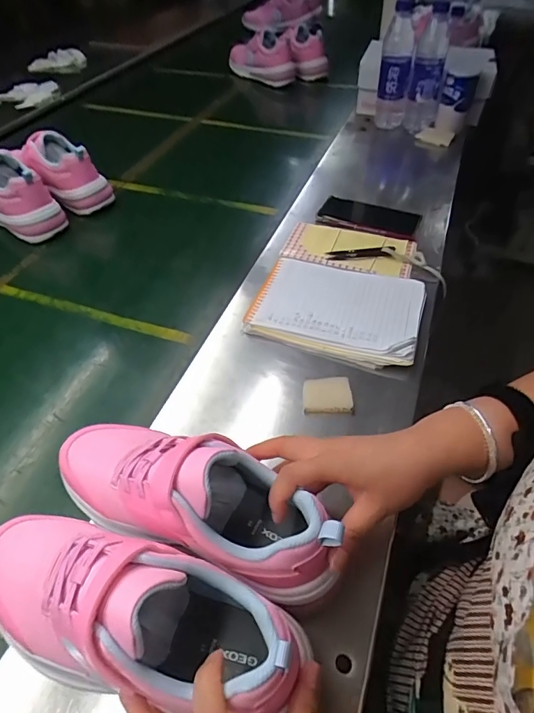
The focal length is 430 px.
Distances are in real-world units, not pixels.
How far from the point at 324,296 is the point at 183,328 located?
20.1 cm

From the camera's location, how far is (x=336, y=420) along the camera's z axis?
47.7 centimetres

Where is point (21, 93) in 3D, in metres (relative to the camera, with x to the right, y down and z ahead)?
(-0.645, -0.691, 1.140)

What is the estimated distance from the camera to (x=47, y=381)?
54.8cm

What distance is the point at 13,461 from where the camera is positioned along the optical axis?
0.48 m

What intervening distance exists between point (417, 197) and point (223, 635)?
842mm

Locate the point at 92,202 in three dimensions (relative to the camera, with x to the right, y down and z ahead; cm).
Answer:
(-31.9, -28.1, 79.1)

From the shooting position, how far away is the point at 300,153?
1.03 m

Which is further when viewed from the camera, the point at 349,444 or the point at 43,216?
the point at 43,216

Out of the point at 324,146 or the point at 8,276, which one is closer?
the point at 8,276

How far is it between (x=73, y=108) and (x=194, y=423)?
3.469 ft

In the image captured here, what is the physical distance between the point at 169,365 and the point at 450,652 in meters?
0.41

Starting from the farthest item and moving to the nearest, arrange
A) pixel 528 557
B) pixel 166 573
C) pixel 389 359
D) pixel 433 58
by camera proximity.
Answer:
1. pixel 433 58
2. pixel 389 359
3. pixel 166 573
4. pixel 528 557

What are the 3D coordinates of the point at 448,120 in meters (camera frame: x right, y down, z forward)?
(0.374, -0.486, 0.893)

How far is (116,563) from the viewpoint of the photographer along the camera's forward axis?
286 mm

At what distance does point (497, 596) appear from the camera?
0.651 ft

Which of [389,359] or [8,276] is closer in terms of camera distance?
[389,359]

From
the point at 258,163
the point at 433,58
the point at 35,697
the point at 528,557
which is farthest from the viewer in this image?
the point at 258,163

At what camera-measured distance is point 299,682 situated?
10.57 inches

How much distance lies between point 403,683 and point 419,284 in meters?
0.45

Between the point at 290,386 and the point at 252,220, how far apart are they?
0.41 meters

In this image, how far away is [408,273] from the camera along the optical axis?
2.077 feet

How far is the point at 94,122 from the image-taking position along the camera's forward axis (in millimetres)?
1157
